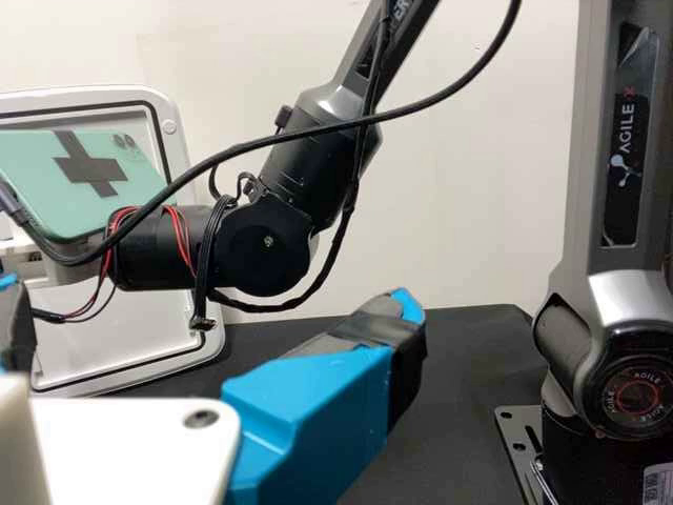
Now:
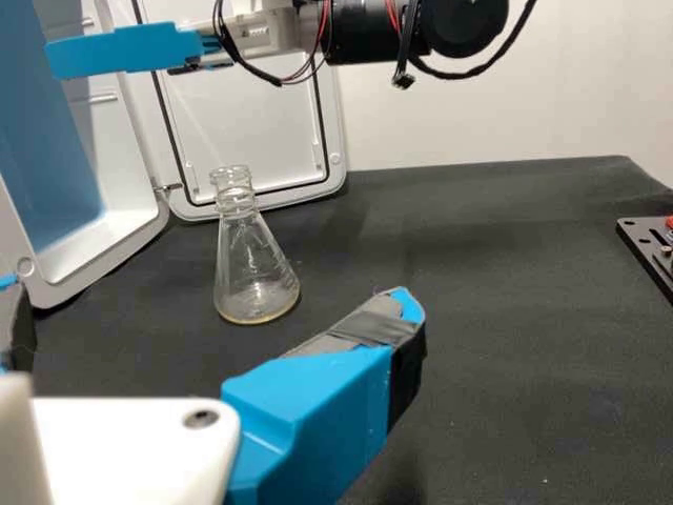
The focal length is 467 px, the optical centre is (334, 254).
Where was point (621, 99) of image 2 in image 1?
[499, 251]
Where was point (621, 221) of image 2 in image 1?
[498, 412]
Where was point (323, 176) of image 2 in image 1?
[197, 343]
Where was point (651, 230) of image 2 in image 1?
[526, 428]
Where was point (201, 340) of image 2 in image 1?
out of view
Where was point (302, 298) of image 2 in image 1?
out of view
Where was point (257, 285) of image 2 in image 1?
out of view
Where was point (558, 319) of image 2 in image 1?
out of view
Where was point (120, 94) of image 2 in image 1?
out of view
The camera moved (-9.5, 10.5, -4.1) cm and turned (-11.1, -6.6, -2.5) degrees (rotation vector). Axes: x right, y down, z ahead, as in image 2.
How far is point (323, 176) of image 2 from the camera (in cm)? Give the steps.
Match in image 1: (197, 343)
Lens distortion: small
Without the rotation = (197, 343) rotated by (11.1, 6.6, 2.5) degrees = (254, 246)
Disparity in y = 246 - 176 = 70 px
Pixels from centre = 246 - 254 = -8 px
Depth = (focal length × move down - pixels from centre × move ahead) / disparity = (467 × 10.5 - (-8) × (-4.1)) / 70 = (4903.5 - 32.8) / 70 = 4870.7 / 70 = 69.6 cm
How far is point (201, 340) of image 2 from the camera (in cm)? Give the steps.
Match in image 1: out of view, so can't triangulate
Estimated depth ≈ 41.0 cm
